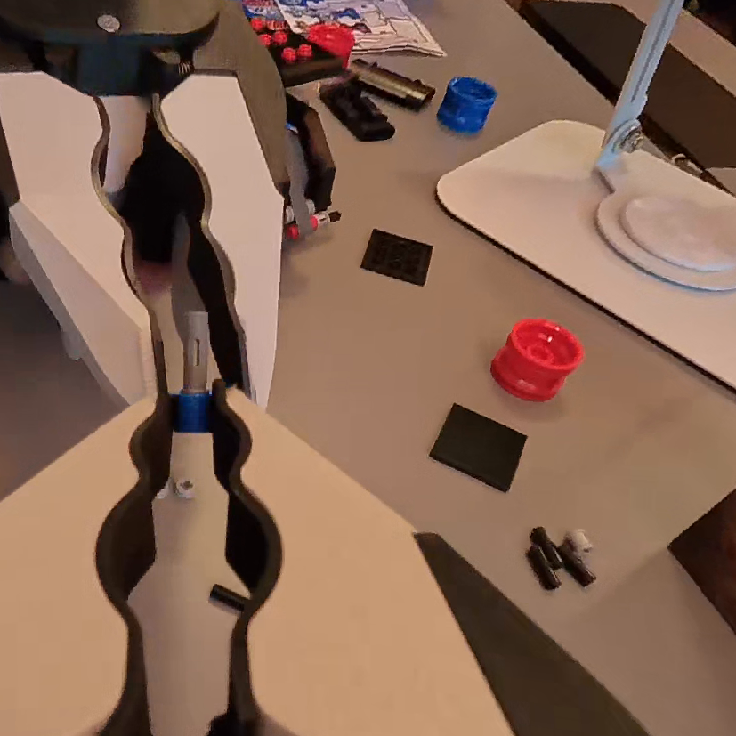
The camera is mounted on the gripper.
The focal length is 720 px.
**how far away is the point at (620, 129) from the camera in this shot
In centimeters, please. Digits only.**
48.0

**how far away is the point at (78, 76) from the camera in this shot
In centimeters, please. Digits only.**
19.5

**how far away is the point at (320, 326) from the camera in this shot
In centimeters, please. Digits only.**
33.3

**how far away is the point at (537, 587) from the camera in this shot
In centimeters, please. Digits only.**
26.6

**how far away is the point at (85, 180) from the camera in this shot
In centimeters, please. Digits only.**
16.9

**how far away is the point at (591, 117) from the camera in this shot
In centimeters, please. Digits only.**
56.1

